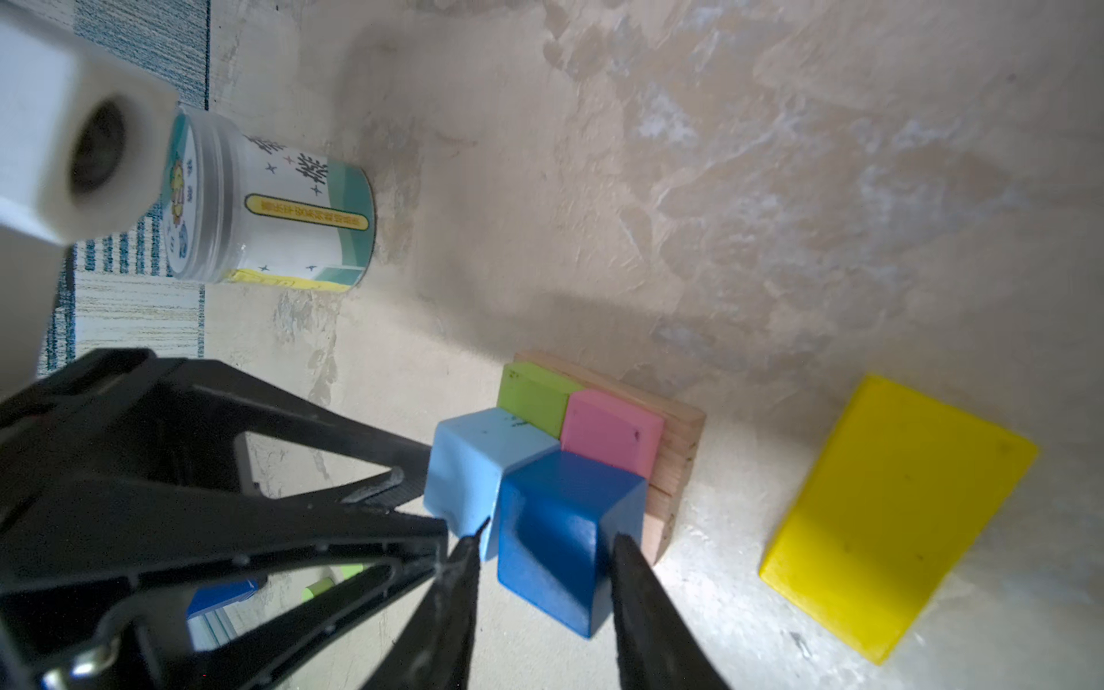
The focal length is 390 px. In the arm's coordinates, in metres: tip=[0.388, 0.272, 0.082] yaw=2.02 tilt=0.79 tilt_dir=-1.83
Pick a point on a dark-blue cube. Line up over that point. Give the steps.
Dark-blue cube: at (561, 525)
Going straight down, the gripper lands at: (549, 556)
Offset right in the picture ≈ 0.004 m
Offset up in the picture ≈ 0.008 m
Picture right, in the arm's axes = (cos(yaw), sin(yaw)) = (cos(2.02), sin(2.02)) = (-0.434, 0.901)
Picture up, in the arm's axes = (-sin(yaw), cos(yaw)) = (-0.901, -0.434)
Move = offset right * picture right + offset up * picture up = 0.004 * (-0.434, 0.901) + 0.008 * (-0.901, -0.434) = (-0.009, 0.000) m
New position = tip + move = (0.388, 0.272) + (-0.009, 0.000) = (0.379, 0.272) m
Distance to move = sqrt((-0.009)^2 + 0.000^2) = 0.009 m
Lined up already (within 0.02 m)? 0.009 < 0.02, so yes
